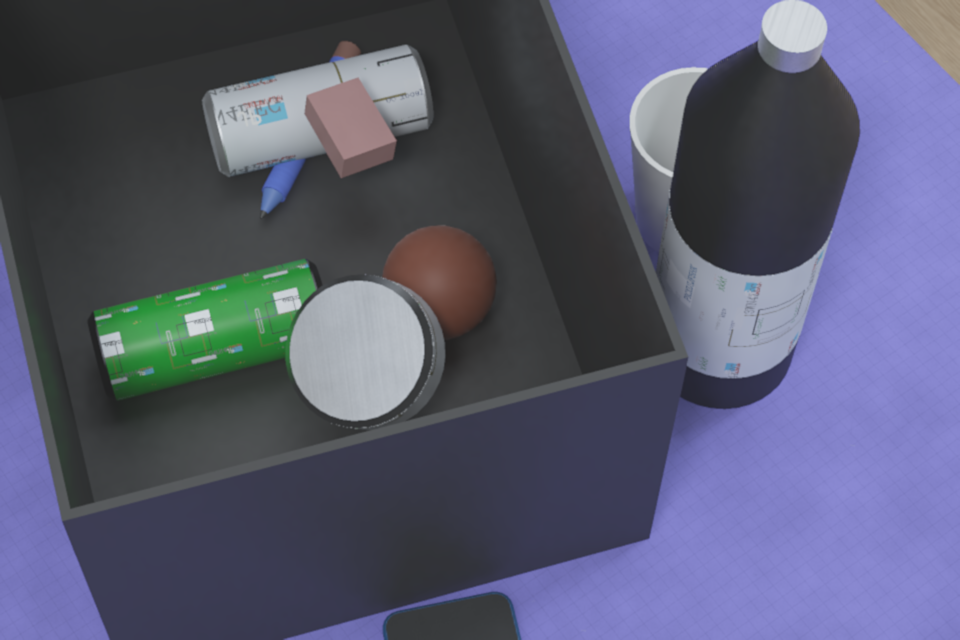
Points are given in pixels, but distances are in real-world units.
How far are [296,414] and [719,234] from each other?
291 mm

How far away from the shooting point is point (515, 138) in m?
1.254

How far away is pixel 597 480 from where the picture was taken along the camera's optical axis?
1.093m

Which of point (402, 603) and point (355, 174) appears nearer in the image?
point (402, 603)

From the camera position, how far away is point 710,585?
3.856 ft

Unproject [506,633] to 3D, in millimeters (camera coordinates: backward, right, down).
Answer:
(-1151, 14, 171)

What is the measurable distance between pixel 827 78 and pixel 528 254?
0.310 meters

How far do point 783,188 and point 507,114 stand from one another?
27.8 centimetres

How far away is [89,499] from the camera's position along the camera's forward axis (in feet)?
3.757

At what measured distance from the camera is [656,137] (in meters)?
1.254

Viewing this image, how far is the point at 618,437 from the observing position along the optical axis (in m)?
1.053

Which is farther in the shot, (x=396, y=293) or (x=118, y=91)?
(x=118, y=91)

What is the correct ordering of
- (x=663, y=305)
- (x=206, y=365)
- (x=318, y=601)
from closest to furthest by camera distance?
(x=663, y=305) → (x=318, y=601) → (x=206, y=365)

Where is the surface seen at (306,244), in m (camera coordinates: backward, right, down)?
(-1.275, -0.105, -0.046)

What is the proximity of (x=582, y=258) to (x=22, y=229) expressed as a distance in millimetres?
310

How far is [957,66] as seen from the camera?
93.28 inches

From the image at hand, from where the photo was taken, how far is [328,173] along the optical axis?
1300 mm

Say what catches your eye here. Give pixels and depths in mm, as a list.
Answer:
- block (349, 127): 1232 mm
- ball (446, 275): 1192 mm
